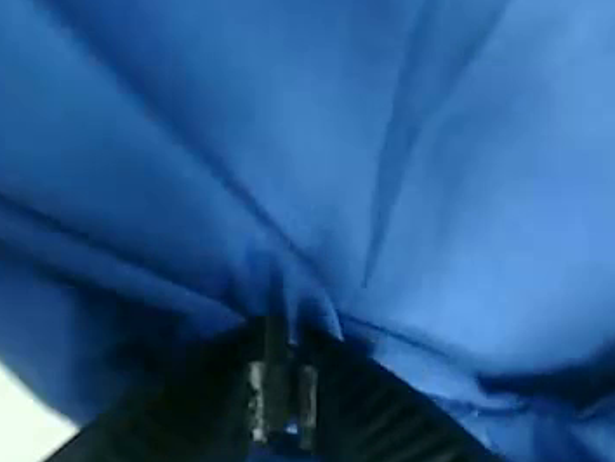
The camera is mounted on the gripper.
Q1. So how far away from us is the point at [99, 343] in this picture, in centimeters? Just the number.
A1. 13.4

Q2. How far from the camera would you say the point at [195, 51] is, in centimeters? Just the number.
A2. 11.3

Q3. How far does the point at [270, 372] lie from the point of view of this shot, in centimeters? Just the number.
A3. 12.2

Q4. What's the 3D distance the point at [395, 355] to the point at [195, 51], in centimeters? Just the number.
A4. 6.0

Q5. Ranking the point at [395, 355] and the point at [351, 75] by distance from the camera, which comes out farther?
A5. point at [395, 355]

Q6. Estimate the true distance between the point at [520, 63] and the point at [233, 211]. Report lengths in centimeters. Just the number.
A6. 4.8

